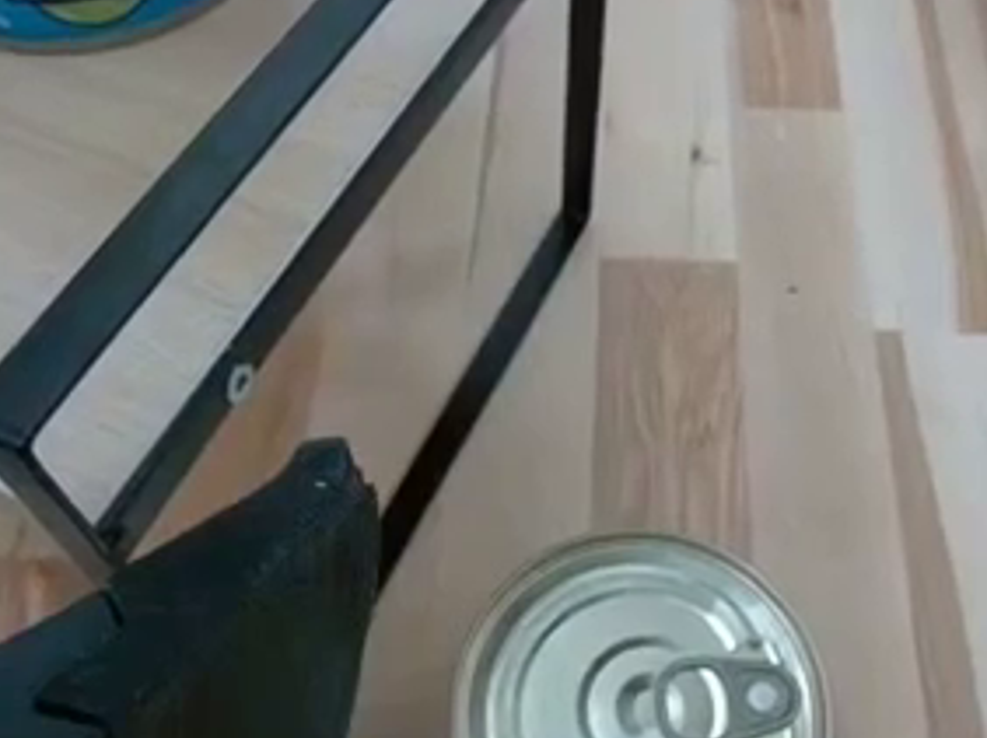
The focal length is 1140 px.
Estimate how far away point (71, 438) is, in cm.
17.6
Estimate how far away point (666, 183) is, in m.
0.410
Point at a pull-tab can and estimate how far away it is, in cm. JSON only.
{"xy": [638, 722], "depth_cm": 26.0}
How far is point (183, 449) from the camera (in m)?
0.187
